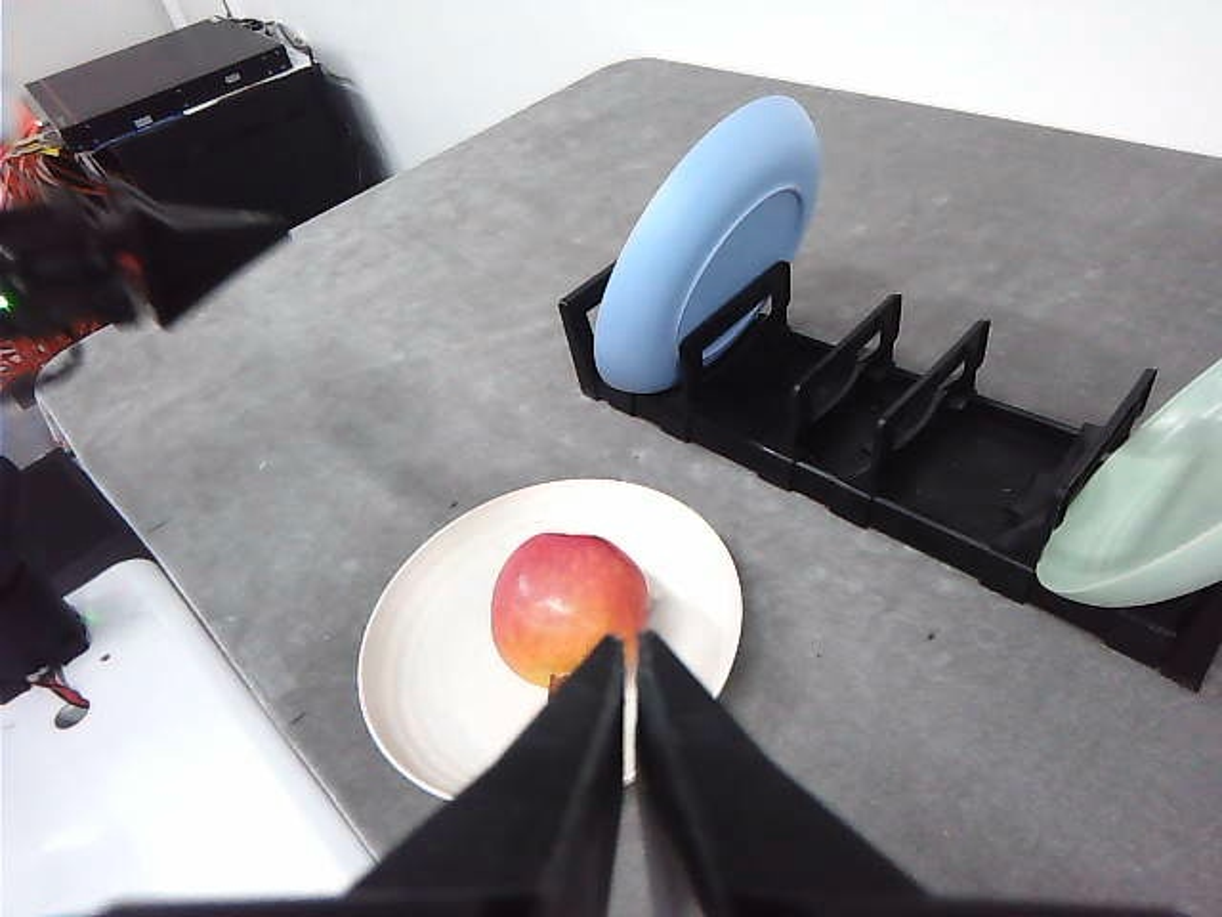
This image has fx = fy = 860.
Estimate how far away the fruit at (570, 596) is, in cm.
40.9
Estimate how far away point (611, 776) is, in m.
0.096
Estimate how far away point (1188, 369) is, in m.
0.533
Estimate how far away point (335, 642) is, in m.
0.491
